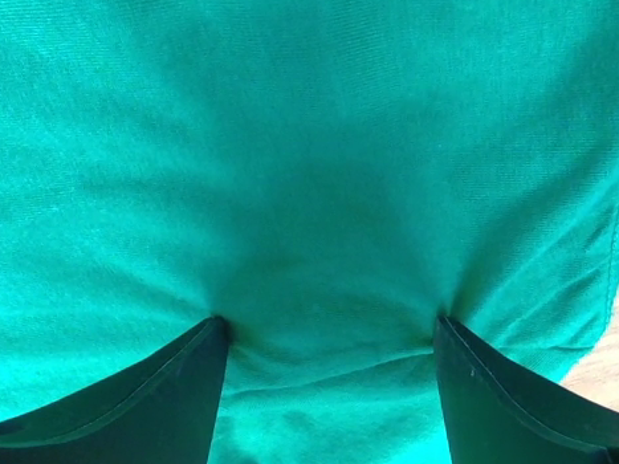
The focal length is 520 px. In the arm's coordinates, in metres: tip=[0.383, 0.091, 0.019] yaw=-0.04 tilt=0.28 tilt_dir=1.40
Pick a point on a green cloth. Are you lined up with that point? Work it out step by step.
Green cloth: at (326, 145)
Spot straight below the gripper: (328, 327)
Gap right in the picture: about 0.002 m
Gap up in the picture: about 0.054 m
Picture right, in the arm's axes = (cos(yaw), sin(yaw)) = (cos(-0.04), sin(-0.04)) = (0.999, -0.040)
Picture up, in the arm's axes = (-sin(yaw), cos(yaw)) = (0.040, 0.999)
Move = gap right * picture right + gap up * picture up = 0.002 * (0.999, -0.040) + 0.054 * (0.040, 0.999) = (0.004, 0.054) m
Target = tip + move = (0.383, 0.091) + (0.004, 0.054) = (0.387, 0.145) m
Distance to move = sqrt(0.004^2 + 0.054^2) = 0.054 m
Lined up (within 0.02 m)? 0.054 >= 0.02, so no
